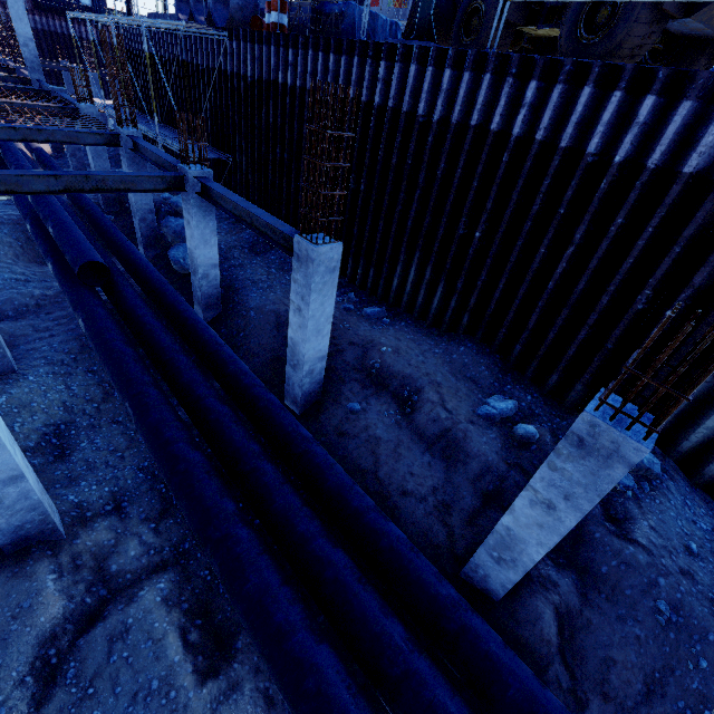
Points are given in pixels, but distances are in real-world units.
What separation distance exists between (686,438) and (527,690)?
550 cm

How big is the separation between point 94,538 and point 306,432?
3.84m

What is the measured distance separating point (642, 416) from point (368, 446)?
16.2 feet

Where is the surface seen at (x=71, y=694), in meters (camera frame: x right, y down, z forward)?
(-3.45, 4.08, 4.32)

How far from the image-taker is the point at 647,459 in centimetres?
645

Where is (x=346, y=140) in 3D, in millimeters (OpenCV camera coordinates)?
(-308, -6311, 10383)

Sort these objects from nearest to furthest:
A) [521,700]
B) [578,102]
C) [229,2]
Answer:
1. [521,700]
2. [578,102]
3. [229,2]

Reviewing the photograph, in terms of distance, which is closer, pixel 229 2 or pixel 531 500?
pixel 531 500

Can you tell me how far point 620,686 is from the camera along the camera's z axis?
15.9 ft

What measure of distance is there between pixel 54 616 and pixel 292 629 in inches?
130

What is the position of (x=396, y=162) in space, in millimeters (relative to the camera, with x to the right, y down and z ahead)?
(1044, -5134, 9414)

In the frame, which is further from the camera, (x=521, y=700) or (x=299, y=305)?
(x=299, y=305)

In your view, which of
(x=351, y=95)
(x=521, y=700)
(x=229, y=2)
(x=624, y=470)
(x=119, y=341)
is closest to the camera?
(x=624, y=470)

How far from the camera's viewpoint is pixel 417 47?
8.06 metres

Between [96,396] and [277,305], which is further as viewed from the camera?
[277,305]

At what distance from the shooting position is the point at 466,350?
29.5 feet

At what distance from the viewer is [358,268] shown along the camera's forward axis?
467 inches

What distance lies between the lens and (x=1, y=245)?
12.9 meters

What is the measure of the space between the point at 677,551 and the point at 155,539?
8.60 m

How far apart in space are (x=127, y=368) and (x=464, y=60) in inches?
369

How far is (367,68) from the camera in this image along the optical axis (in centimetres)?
916

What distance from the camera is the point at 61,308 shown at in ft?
36.3

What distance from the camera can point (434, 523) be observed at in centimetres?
636
